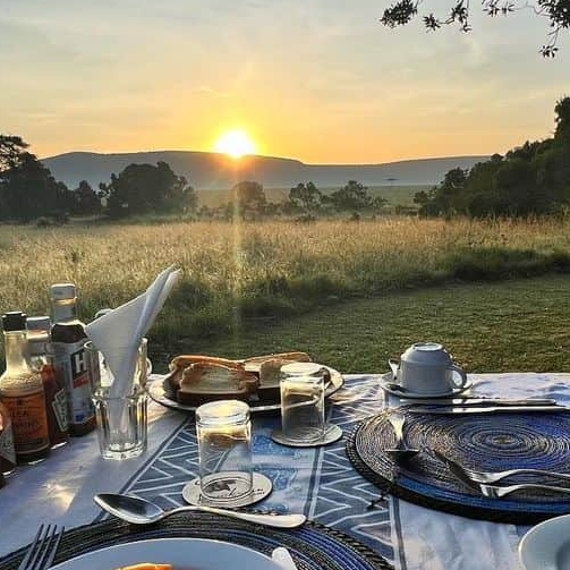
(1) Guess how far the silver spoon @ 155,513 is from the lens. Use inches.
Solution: 26.2
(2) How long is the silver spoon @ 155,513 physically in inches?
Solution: 7.3
